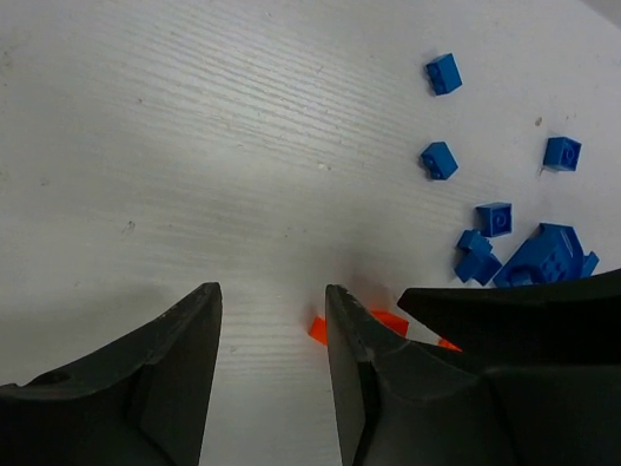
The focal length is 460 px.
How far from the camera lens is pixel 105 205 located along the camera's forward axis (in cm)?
16.0

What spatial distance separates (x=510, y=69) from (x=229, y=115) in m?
0.154

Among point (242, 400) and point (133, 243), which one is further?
point (242, 400)

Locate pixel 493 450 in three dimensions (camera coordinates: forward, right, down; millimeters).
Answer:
(37, 15, 18)

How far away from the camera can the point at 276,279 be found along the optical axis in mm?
195

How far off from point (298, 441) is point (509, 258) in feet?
0.496

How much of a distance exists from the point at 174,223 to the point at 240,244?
0.091 ft

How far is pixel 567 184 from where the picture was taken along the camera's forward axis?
0.274 meters

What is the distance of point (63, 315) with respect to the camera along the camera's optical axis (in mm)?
158

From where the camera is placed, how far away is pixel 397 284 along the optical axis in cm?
22.5

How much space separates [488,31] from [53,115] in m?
0.200

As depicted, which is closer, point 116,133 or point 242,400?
point 116,133

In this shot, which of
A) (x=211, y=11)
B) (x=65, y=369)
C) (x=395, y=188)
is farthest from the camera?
(x=395, y=188)

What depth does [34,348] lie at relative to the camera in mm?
155

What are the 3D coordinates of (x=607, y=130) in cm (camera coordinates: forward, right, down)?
(28.5, 18.1, -6.2)

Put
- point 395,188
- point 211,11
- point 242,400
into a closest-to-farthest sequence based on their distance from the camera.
point 211,11 → point 242,400 → point 395,188

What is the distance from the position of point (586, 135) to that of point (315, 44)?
0.184 m

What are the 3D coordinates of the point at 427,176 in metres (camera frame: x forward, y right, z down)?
(0.225, 0.056, -0.027)

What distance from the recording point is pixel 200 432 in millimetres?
116

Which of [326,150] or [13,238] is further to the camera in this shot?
[326,150]

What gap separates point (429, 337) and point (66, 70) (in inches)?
7.87

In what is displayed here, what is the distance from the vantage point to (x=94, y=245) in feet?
0.525

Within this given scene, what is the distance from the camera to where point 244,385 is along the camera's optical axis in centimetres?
19.4
